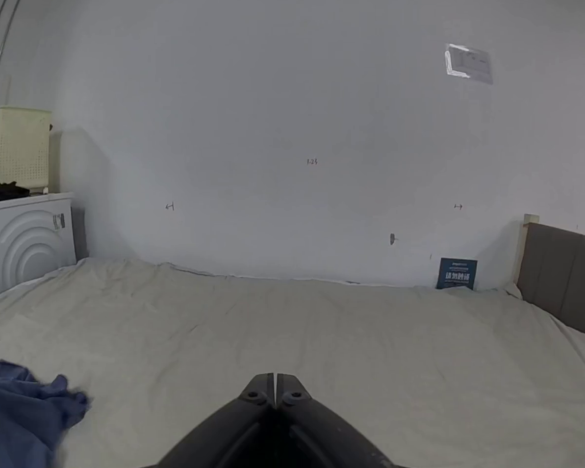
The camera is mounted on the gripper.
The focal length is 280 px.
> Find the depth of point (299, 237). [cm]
113.5 centimetres
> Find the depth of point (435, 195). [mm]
1026 millimetres
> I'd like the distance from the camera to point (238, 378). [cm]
45.3 centimetres
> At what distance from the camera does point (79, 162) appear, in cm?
127.1 centimetres
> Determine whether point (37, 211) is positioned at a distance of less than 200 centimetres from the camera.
yes
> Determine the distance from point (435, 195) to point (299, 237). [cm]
58.3 centimetres
